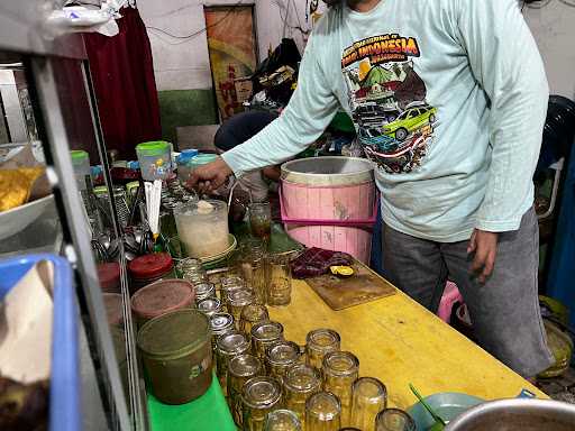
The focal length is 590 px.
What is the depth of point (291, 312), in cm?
130.4
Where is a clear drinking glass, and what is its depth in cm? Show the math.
Position in the image: (340, 379)
Endpoints: (338, 351), (346, 425)
Span in pixels = sqrt((346 - 338)^2 + (425 - 351)^2) = 74 px
Actual span ≈ 12.7 cm
Depth = focal length * actual span / span in pixels = 590 * 12.7 / 74 = 101.3 cm
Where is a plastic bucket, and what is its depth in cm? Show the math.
Position in the image: (330, 203)
Endpoints: (291, 162), (370, 255)
Span in pixels = sqrt((370 - 291)^2 + (255 - 162)^2) = 122 px
Actual span ≈ 37.8 cm
Depth = focal length * actual span / span in pixels = 590 * 37.8 / 122 = 182.8 cm
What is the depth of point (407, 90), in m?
1.352
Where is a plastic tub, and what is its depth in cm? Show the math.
Position in the image: (178, 355)
Endpoints: (175, 311), (180, 403)
Span in pixels = sqrt((180 - 175)^2 + (403 - 311)^2) = 92 px
Actual span ≈ 15.2 cm
Depth = focal length * actual span / span in pixels = 590 * 15.2 / 92 = 97.5 cm
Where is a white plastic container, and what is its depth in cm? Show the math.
Position in the image: (154, 159)
Endpoints: (152, 141), (157, 179)
Span in pixels = sqrt((157 - 152)^2 + (179 - 141)^2) = 38 px
Actual span ≈ 13.8 cm
Depth = focal length * actual span / span in pixels = 590 * 13.8 / 38 = 214.3 cm
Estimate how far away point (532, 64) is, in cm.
118.5
